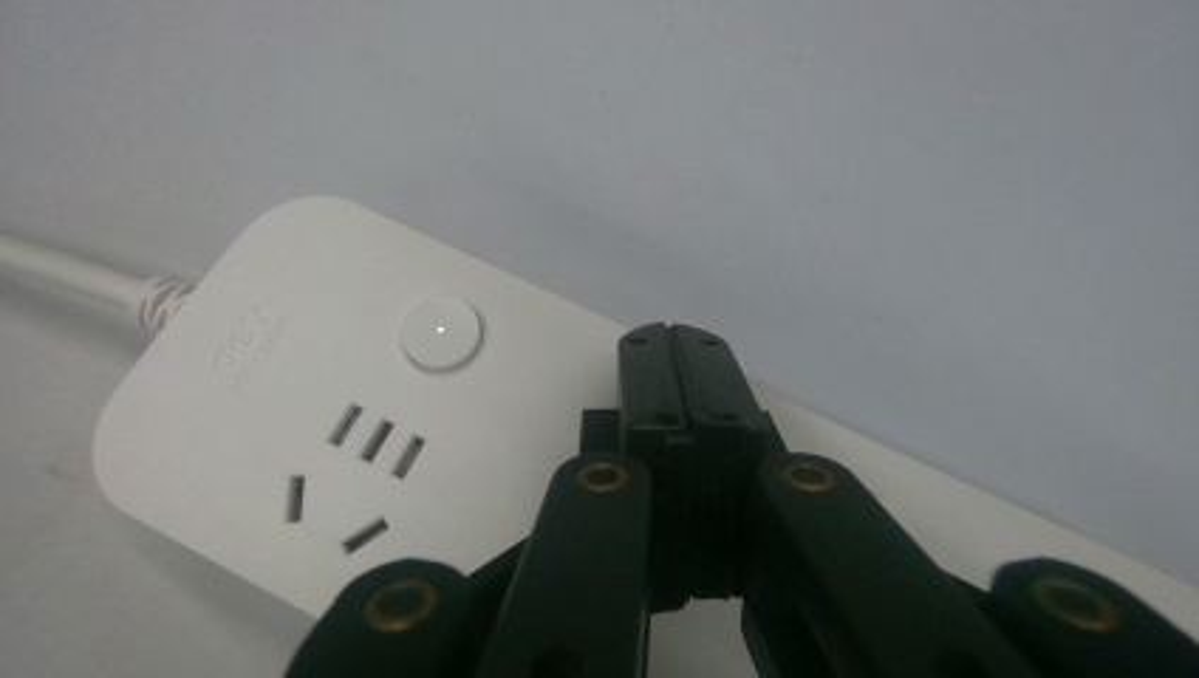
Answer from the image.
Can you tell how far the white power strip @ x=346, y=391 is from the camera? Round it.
around 0.11 m
